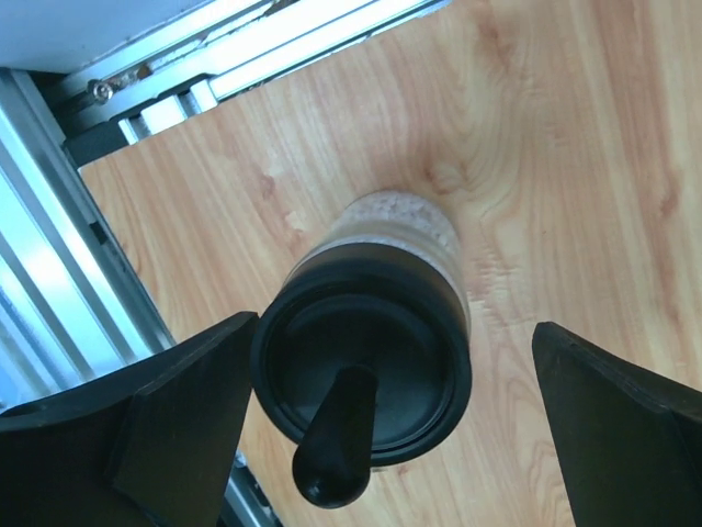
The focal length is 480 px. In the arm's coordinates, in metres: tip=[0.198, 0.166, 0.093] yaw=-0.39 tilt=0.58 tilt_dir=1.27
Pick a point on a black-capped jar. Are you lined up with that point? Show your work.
Black-capped jar: pixel (362, 368)
Where the gripper would land: (394, 327)
Offset right in the picture ≈ -0.007 m
Offset up in the picture ≈ -0.002 m
Picture right, in the arm's axes = (cos(yaw), sin(yaw)) = (cos(-0.39), sin(-0.39)) = (0.925, -0.380)
Picture up, in the arm's axes = (-sin(yaw), cos(yaw)) = (0.380, 0.925)
Move = offset right × picture right + offset up × picture up = -0.007 × (0.925, -0.380) + (-0.002) × (0.380, 0.925) = (-0.007, 0.001) m
New position = tip + move = (0.198, 0.166) + (-0.007, 0.001) = (0.191, 0.167) m
Distance to move = √((-0.007)² + 0.001²) = 0.007 m
Lined up (within 0.02 m)? 0.007 < 0.02, so yes
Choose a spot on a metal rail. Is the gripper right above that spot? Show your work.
Metal rail: pixel (22, 253)
Where the gripper would land: (394, 327)
Offset right in the picture ≈ -0.202 m
Offset up in the picture ≈ -0.005 m (measured in the arm's xy plane; from this camera angle, the point appears above the landing spot)
Picture right, in the arm's axes = (cos(yaw), sin(yaw)) = (cos(-0.39), sin(-0.39)) = (0.925, -0.380)
Picture up, in the arm's axes = (-sin(yaw), cos(yaw)) = (0.380, 0.925)
Move = offset right × picture right + offset up × picture up = -0.202 × (0.925, -0.380) + (-0.005) × (0.380, 0.925) = (-0.189, 0.072) m
New position = tip + move = (0.198, 0.166) + (-0.189, 0.072) = (0.009, 0.238) m
Distance to move = √((-0.189)² + 0.072²) = 0.202 m
Lined up (within 0.02 m)? 0.202 ≥ 0.02, so no
